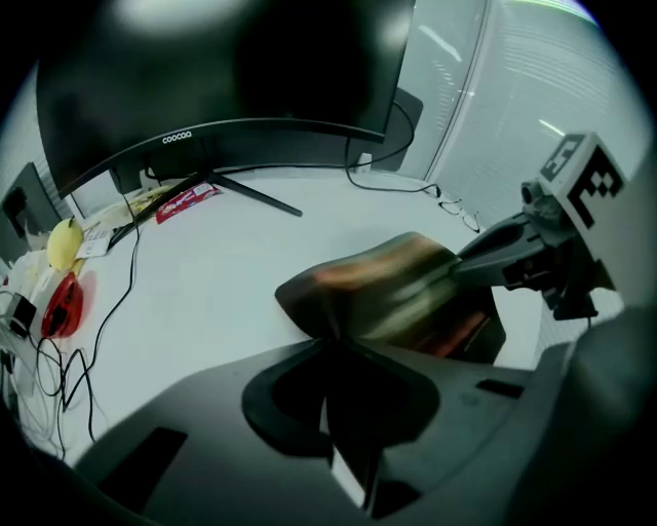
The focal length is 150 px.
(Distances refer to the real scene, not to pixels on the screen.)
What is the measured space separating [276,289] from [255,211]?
0.454 feet

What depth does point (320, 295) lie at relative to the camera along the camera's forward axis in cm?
13.3

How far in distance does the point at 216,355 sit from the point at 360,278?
0.142m

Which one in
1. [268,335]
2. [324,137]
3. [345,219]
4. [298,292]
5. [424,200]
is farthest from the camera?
[424,200]

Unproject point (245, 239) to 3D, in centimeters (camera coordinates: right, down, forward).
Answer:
(-10.2, -2.7, 17.3)

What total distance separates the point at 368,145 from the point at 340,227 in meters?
0.319

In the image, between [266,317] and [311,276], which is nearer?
[266,317]

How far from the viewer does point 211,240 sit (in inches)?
6.38

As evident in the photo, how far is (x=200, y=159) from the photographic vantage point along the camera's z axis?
0.763 ft

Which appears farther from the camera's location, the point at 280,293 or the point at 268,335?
the point at 280,293

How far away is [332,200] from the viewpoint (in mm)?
270

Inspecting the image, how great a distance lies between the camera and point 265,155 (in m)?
0.299

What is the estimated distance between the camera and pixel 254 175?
29.5 centimetres

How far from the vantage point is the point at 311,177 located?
0.329 m

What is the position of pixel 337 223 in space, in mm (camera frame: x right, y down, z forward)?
(10, -58, 227)

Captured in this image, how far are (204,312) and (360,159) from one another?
474 millimetres

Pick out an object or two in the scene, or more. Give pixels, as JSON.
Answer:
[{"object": "large curved monitor", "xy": [205, 83]}]

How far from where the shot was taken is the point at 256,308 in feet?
0.411
